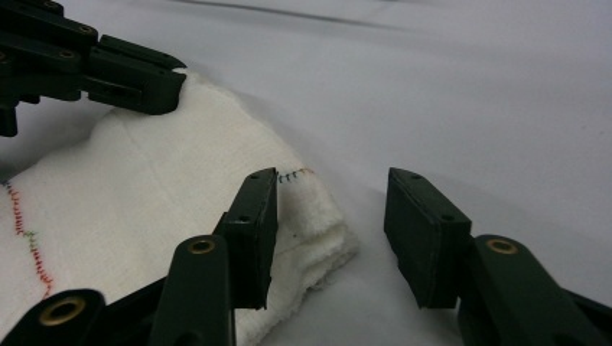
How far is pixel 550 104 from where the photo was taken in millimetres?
117

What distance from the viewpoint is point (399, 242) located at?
86 mm

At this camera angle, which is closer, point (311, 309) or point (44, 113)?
point (311, 309)

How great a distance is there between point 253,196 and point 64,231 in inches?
4.13

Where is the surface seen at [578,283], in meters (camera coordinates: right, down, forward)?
(0.077, 0.031, 0.088)

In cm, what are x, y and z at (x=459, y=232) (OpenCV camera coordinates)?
(3.2, 1.2, 6.4)

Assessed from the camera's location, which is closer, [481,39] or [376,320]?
[376,320]

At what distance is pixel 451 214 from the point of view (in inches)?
2.61

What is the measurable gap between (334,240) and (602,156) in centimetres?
9.4

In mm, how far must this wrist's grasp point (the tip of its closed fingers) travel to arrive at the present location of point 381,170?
24

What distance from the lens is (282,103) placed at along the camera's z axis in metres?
0.155

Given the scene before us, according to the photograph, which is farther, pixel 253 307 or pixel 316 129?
pixel 316 129

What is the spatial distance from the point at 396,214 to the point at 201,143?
0.083m

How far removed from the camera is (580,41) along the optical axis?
0.419 ft

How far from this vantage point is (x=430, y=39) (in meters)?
0.150

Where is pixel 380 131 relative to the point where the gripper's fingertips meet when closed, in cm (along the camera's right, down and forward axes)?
(2.2, -2.4, 1.9)

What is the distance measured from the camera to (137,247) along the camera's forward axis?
0.358 feet

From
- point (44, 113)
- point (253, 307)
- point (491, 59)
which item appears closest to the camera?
point (253, 307)

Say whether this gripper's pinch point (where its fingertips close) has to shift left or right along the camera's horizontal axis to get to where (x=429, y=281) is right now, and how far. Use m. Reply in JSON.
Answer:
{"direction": "right", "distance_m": 0.018}

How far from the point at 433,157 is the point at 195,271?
0.309 ft

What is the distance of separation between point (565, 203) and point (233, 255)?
4.06 inches

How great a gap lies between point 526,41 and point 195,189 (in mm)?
151

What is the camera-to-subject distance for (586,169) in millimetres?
102

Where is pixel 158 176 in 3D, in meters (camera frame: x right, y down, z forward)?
(-0.060, 0.002, 0.128)

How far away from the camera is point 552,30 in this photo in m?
0.134

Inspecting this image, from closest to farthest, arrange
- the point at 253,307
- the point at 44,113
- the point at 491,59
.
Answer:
the point at 253,307, the point at 491,59, the point at 44,113

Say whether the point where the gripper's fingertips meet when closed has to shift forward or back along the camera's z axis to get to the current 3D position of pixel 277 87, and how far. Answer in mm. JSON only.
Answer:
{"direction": "forward", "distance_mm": 49}
